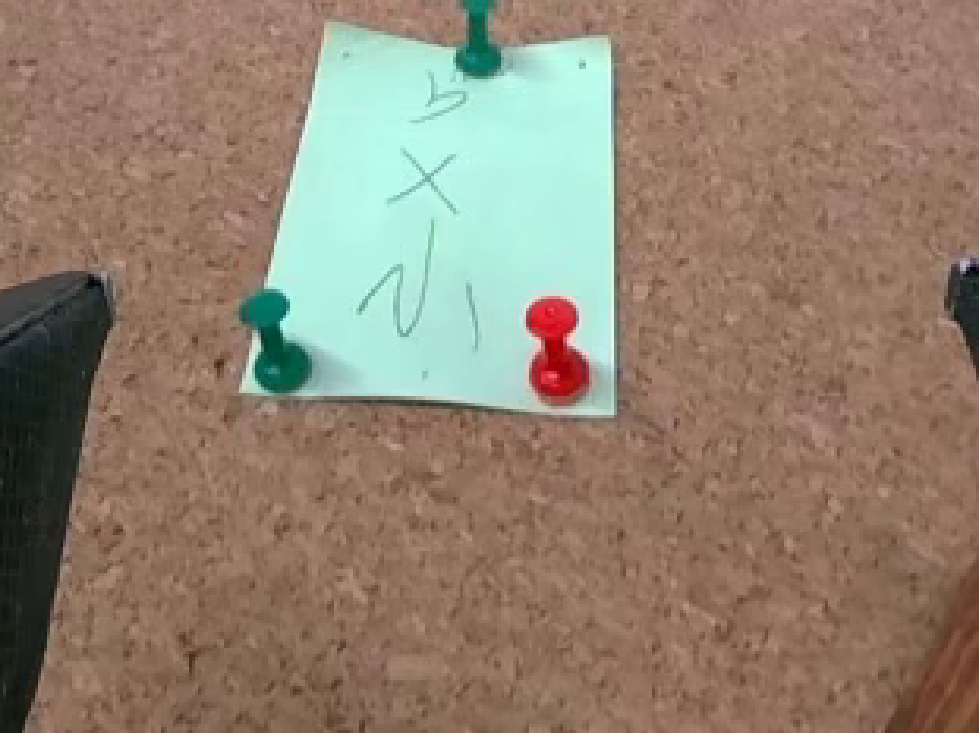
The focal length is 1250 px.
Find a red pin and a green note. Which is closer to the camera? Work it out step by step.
Red pin: pixel (555, 350), depth ~ 16.3 cm
Green note: pixel (442, 215), depth ~ 18.6 cm
Comparison: 16.3 < 18.6
Closer: red pin
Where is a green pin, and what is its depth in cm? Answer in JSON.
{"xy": [480, 45], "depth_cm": 20.9}
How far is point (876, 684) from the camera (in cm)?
13.3
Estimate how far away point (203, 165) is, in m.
0.197
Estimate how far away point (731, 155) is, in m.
0.195
